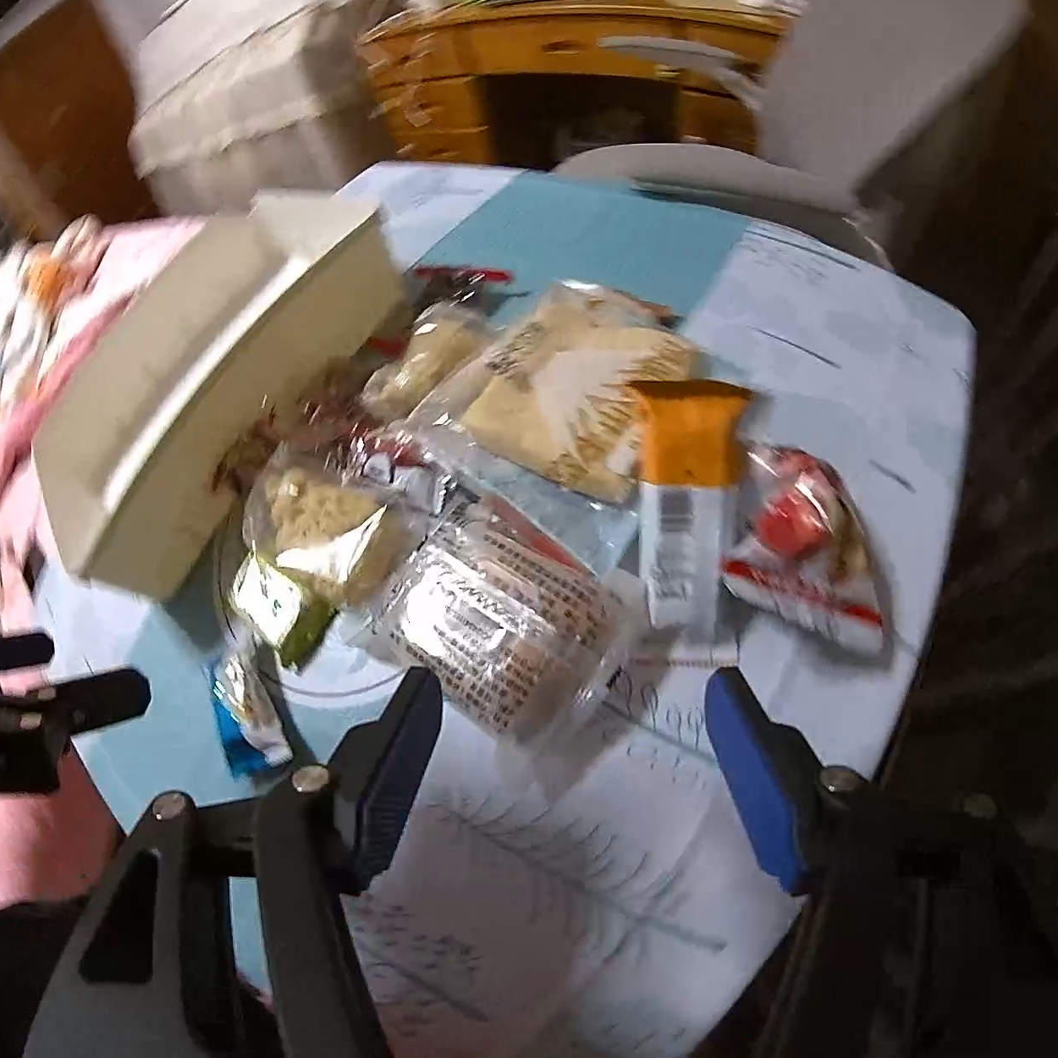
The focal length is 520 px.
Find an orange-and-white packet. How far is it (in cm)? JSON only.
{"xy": [691, 456], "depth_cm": 20.9}
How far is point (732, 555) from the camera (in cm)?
19.2
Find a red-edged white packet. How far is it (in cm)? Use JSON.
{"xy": [799, 563], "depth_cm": 19.0}
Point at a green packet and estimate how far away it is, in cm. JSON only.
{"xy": [286, 616], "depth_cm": 24.9}
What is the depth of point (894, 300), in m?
0.31
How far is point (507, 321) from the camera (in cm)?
33.0
